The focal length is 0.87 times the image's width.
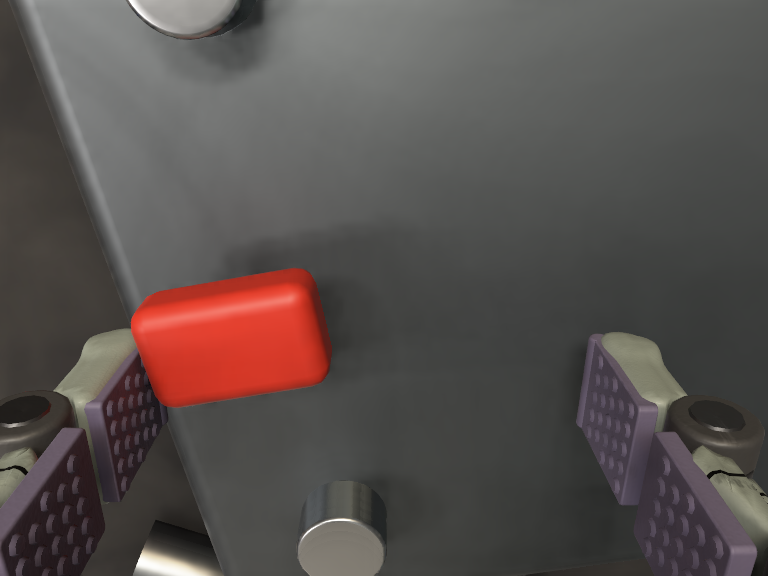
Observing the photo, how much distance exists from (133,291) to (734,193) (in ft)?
0.432

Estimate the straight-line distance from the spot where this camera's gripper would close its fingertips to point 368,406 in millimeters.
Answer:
24

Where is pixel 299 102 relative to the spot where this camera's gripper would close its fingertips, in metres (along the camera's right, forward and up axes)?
(-0.014, -0.005, 0.059)

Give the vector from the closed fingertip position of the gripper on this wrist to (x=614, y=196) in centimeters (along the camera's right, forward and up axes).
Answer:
(5.1, 0.3, 4.1)

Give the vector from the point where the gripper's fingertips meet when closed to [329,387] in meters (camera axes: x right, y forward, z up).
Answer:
(-0.011, 0.021, -0.002)

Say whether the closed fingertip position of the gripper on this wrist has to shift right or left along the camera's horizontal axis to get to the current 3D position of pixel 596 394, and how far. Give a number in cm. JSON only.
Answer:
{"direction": "right", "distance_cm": 4.6}

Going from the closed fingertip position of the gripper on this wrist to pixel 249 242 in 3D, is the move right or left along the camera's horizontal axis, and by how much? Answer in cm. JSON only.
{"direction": "left", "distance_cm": 2.7}

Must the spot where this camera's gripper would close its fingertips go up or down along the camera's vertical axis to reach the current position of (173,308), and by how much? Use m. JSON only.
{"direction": "up", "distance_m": 0.018}

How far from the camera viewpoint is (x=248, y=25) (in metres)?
0.127

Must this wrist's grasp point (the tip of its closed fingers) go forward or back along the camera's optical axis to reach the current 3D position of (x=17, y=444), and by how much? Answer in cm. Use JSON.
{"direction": "back", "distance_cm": 3.3}

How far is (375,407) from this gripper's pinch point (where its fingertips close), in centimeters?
2.4

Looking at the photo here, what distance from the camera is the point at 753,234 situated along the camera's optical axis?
0.473 ft

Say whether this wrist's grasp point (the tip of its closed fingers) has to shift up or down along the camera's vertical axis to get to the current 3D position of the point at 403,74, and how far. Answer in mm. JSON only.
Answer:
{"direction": "up", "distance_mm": 64}

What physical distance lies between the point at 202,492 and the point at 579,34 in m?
0.139

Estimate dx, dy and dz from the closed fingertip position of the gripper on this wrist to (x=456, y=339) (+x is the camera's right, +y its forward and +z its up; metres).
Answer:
(0.019, 0.016, 0.010)

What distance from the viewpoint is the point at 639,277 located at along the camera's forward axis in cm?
14.8

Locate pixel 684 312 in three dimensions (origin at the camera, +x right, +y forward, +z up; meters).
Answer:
(0.068, 0.152, -0.006)

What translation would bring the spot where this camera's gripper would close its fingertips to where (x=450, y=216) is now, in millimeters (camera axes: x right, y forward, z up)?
(17, 4, 37)

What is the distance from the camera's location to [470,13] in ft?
0.415

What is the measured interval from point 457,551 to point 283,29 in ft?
0.448
